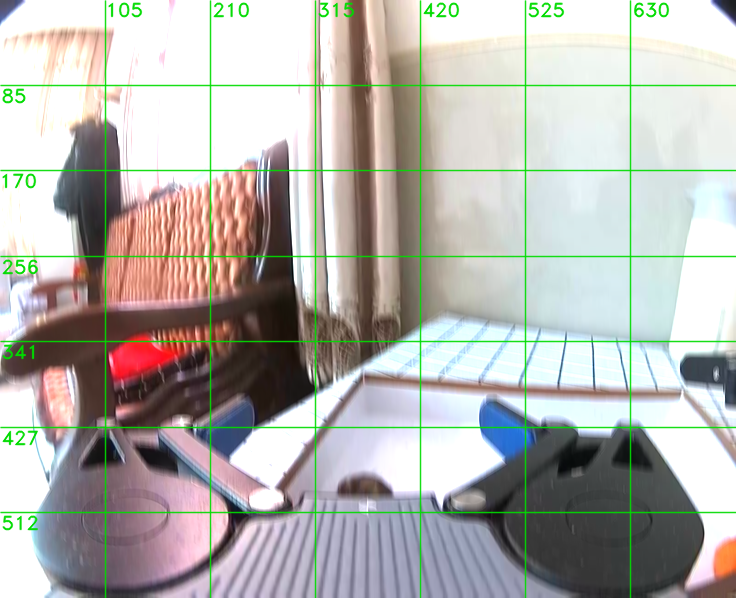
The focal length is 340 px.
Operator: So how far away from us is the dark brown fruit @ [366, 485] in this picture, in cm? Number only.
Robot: 20.1
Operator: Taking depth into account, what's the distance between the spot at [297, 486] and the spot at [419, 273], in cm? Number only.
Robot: 54.7
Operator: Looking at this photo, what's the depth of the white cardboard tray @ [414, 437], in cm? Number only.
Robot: 28.8
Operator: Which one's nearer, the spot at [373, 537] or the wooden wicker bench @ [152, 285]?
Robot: spot at [373, 537]
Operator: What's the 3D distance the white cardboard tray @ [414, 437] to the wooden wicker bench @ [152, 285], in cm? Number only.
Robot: 108.9
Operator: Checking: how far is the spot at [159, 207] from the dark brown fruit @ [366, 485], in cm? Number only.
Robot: 125.5
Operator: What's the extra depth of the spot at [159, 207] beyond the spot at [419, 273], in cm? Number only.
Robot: 37.2
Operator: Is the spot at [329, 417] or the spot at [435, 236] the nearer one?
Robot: spot at [329, 417]
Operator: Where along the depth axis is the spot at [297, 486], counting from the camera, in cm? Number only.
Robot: 19.4
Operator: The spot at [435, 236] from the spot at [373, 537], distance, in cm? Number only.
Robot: 64.0
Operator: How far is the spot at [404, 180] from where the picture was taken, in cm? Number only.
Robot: 65.2
